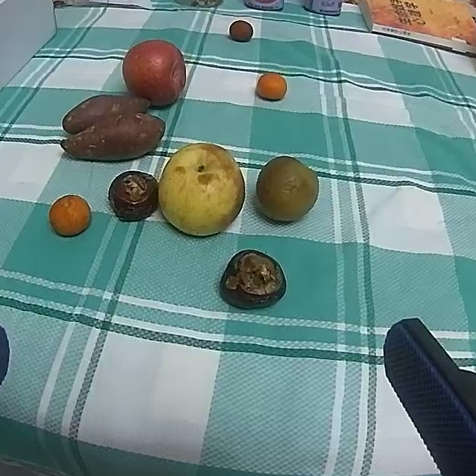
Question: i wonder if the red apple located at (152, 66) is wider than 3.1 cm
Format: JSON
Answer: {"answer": true}

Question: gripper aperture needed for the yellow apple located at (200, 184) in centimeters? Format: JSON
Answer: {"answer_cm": 6.1}

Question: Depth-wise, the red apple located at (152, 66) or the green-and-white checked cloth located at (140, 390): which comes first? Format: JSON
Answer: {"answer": "green-and-white checked cloth"}

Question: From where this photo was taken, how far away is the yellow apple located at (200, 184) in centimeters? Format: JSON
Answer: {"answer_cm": 30.6}

